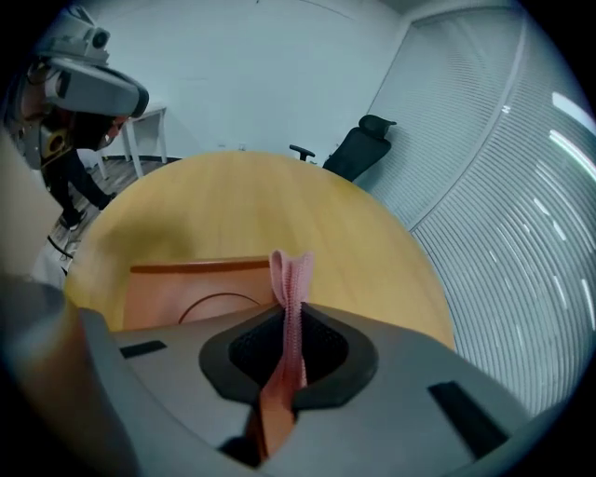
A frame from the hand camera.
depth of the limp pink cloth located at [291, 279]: 9.7 centimeters
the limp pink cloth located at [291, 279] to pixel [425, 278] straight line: 52.3 centimeters
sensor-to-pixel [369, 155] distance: 84.4 centimeters
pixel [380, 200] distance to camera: 92.6 centimeters
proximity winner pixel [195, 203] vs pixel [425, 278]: pixel [195, 203]
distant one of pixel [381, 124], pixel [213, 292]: pixel [381, 124]
